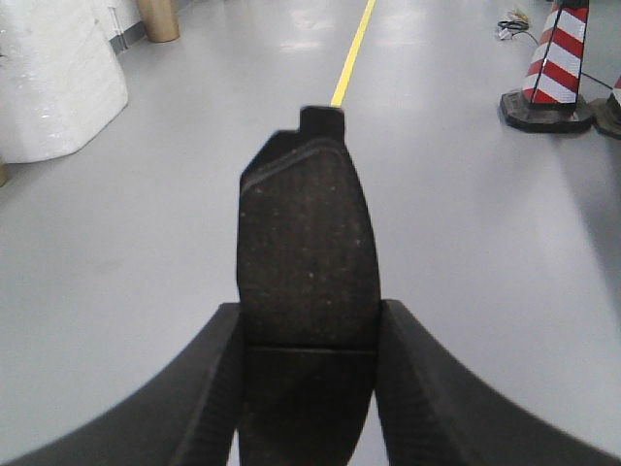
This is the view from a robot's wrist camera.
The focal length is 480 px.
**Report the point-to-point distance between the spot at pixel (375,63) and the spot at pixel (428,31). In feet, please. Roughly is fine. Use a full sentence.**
A straight line from the spot at pixel (375,63) to the spot at pixel (428,31) would be 2 feet long.

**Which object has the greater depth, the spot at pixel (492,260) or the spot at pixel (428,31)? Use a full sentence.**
Of the spot at pixel (492,260) and the spot at pixel (428,31), the more remote from the camera is the spot at pixel (428,31).

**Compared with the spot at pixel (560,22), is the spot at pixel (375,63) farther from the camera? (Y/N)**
Y

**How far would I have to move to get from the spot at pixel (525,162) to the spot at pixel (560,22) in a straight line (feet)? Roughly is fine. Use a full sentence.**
The Euclidean distance from the spot at pixel (525,162) to the spot at pixel (560,22) measures 2 feet.

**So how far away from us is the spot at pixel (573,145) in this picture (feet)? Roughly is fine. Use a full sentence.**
Along the camera's viewing axis, the spot at pixel (573,145) is 7 feet out.

